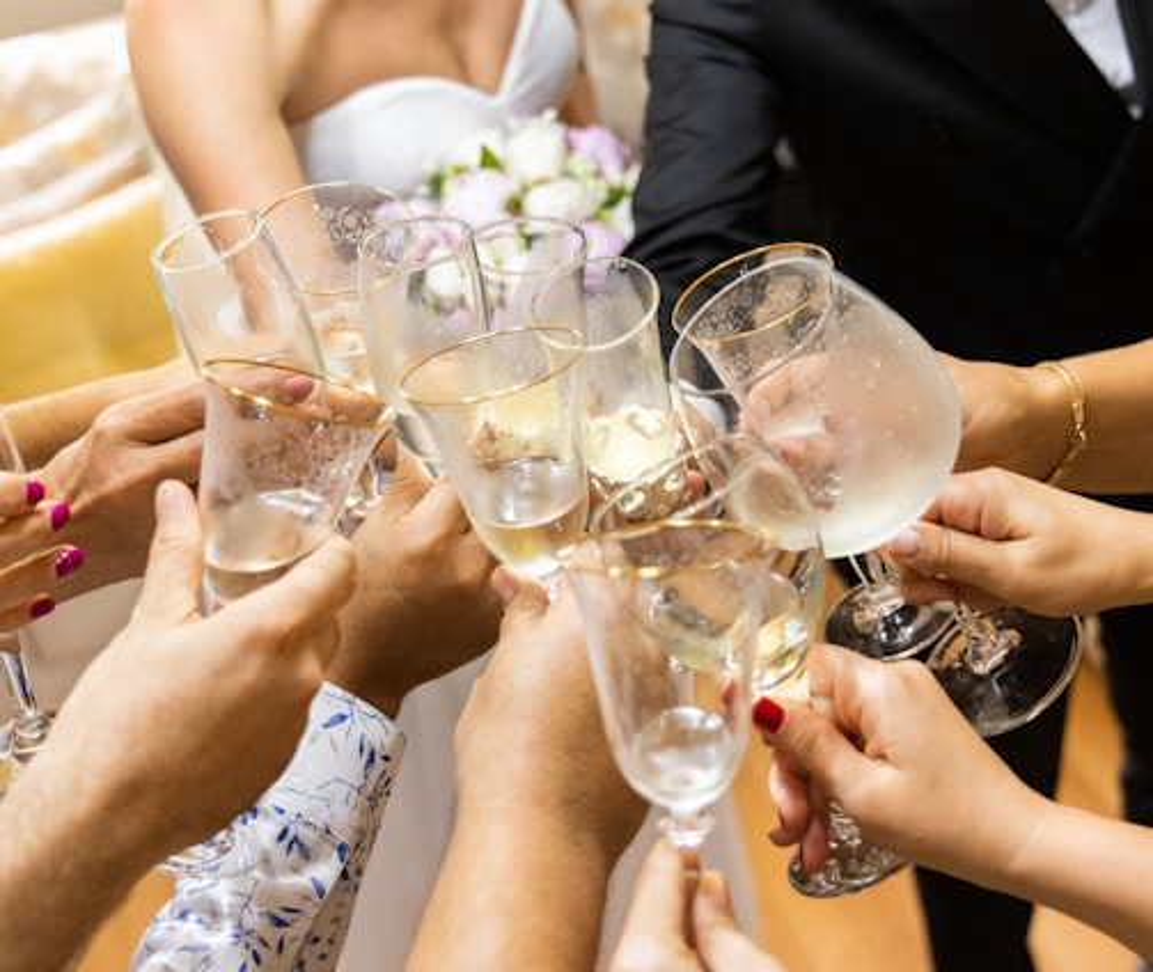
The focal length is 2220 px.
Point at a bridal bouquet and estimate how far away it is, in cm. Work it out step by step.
Location: (539, 179)
Edges: (432, 173), (633, 186)
Apparent span = sqrt((633 - 432)^2 + (186 - 173)^2) = 201 px
Physical span: about 12.2 cm
Distance from the camera = focal length * physical span / apparent span = 2220 * 12.2 / 201 = 134.7 cm
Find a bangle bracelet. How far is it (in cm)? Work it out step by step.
Location: (1078, 420)
Edges: (1055, 484), (1069, 367)
Apparent span = sqrt((1069 - 1055)^2 + (484 - 367)^2) = 118 px
Physical span: about 5.2 cm
Distance from the camera = focal length * physical span / apparent span = 2220 * 5.2 / 118 = 97.8 cm
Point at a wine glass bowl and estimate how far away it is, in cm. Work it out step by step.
Location: (675, 654)
Edges: (668, 521), (684, 847)
Apparent span = sqrt((684 - 668)^2 + (847 - 521)^2) = 326 px
Physical span: about 9.7 cm
Distance from the camera = focal length * physical span / apparent span = 2220 * 9.7 / 326 = 66.1 cm
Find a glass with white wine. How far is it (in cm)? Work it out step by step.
Location: (510, 439)
Edges: (484, 333), (548, 583)
Apparent span = sqrt((548 - 484)^2 + (583 - 333)^2) = 258 px
Physical span: about 8.8 cm
Distance from the camera = focal length * physical span / apparent span = 2220 * 8.8 / 258 = 75.7 cm
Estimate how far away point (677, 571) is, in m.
0.641
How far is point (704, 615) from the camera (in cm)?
65.8
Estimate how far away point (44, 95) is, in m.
1.660
